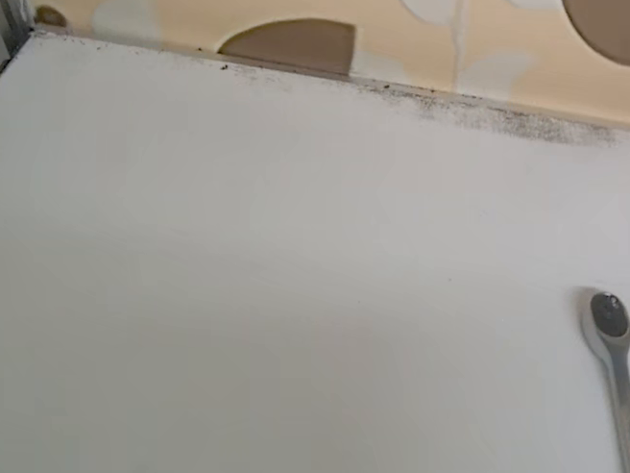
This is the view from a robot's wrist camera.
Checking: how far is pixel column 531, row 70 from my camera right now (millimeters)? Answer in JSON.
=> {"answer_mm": 477}
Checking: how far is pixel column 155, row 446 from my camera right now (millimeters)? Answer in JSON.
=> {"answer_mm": 335}
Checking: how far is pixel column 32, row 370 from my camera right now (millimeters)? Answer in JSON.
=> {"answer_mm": 365}
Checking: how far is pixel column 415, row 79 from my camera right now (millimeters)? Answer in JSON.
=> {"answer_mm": 507}
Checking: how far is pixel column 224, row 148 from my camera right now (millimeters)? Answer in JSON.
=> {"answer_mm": 458}
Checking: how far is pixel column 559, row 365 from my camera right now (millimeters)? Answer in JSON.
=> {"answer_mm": 342}
